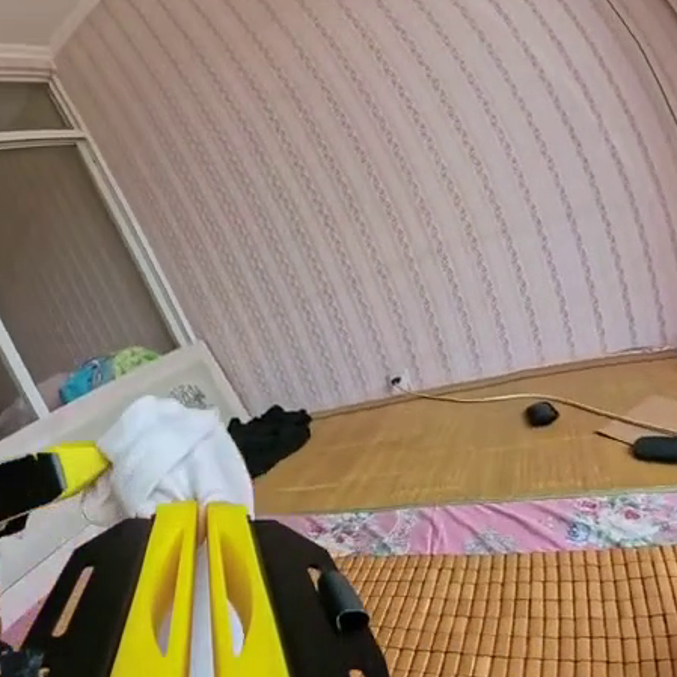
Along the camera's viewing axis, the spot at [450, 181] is 1.81 m out.
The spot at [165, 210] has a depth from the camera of 2.21 m.
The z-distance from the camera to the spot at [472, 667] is 0.49 m.
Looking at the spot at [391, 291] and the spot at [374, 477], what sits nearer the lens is the spot at [374, 477].
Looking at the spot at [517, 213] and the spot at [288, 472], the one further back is the spot at [517, 213].
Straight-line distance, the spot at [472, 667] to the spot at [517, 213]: 1.68 m.
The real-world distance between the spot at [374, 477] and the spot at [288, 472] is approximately 0.37 m.
